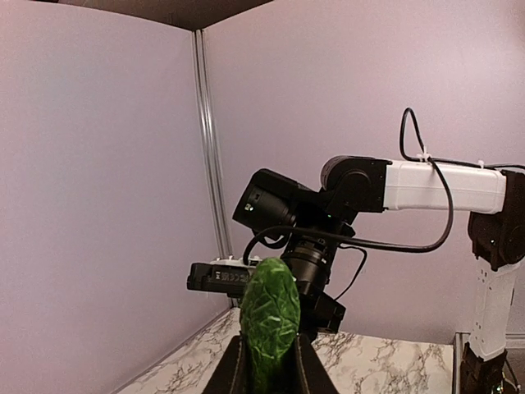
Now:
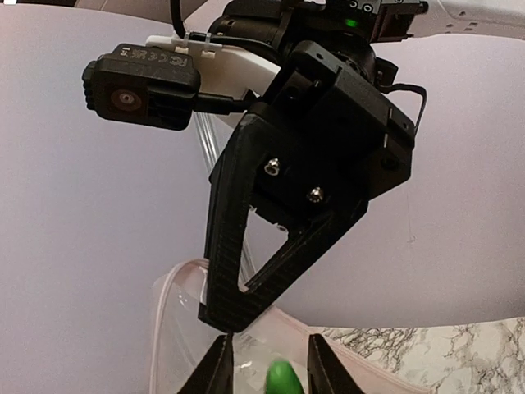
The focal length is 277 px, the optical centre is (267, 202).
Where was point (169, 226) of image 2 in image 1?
[173, 229]
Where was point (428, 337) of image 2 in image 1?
[362, 344]
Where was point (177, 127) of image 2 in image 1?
moved
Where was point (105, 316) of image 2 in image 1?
[120, 304]
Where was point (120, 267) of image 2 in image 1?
[134, 264]
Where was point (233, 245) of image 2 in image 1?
moved
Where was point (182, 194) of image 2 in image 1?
[185, 201]
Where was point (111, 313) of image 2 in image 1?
[125, 301]
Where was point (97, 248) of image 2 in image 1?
[117, 249]
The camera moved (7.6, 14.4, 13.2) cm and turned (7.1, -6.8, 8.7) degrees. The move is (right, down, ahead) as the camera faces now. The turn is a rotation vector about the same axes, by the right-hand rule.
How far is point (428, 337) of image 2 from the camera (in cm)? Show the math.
Same point in image 1: (362, 344)
Lens distortion: too large to triangulate
Depth by eye ≈ 42.2 cm
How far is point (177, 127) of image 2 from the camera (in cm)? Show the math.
Same point in image 1: it moved, so can't triangulate
Depth by eye ≈ 12.5 cm
